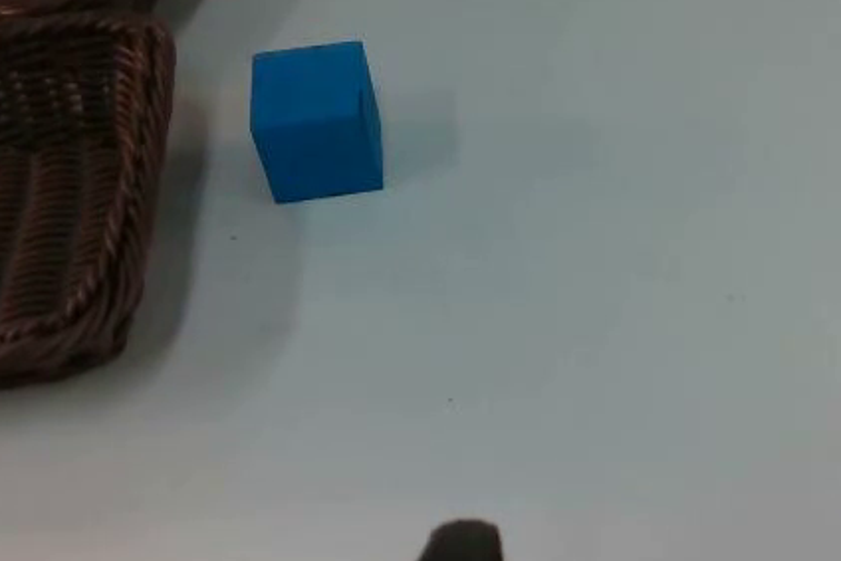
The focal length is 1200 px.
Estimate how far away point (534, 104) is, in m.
0.59
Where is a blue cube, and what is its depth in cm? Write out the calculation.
Position in the image: (312, 106)
Edge pixels: (305, 47), (323, 195)
Size in pixels = √((323 − 305)² + (195 − 47)²) = 149 px
True size ≈ 6.7 cm
Distance = focal length × true size ÷ size in pixels = 1200 × 6.7 ÷ 149 = 54.0 cm
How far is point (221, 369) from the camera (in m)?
0.50
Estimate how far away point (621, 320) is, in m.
0.50
